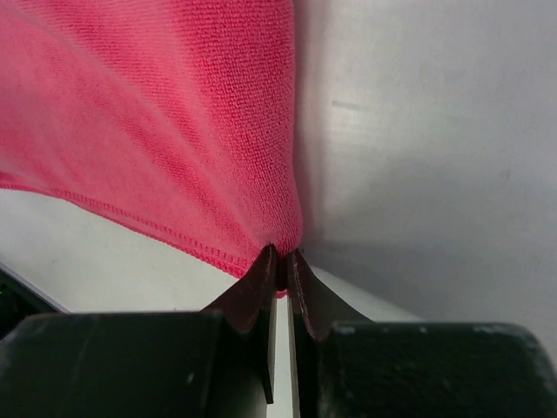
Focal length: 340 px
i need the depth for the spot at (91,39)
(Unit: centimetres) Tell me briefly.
About 14.6 centimetres.
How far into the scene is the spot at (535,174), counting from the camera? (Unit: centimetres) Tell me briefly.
Around 9.4 centimetres.
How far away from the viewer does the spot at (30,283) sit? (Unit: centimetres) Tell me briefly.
About 43.9 centimetres from the camera.
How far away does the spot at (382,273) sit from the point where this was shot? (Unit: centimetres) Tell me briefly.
Maybe 13.5 centimetres.
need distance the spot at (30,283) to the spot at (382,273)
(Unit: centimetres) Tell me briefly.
They're about 48.2 centimetres apart.
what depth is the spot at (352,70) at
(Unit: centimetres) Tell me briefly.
Close to 10.7 centimetres.
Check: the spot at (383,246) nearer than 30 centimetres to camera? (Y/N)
Y
